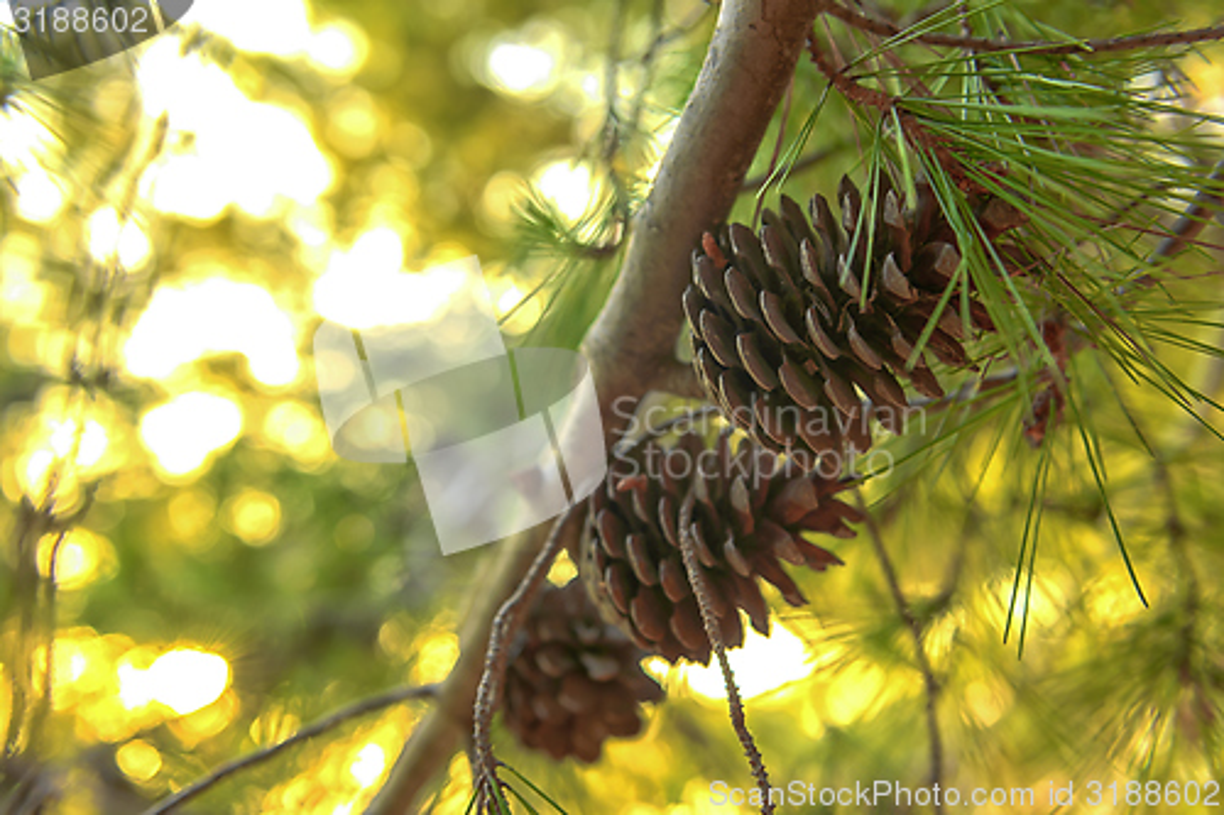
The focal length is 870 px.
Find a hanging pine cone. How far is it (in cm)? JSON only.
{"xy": [826, 319], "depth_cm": 20.5}
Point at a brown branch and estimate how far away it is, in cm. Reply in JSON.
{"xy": [720, 654], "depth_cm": 17.4}
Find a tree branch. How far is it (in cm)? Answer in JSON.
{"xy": [505, 637], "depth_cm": 22.7}
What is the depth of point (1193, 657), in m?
0.331
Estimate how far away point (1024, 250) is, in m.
0.206
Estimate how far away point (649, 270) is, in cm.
24.8
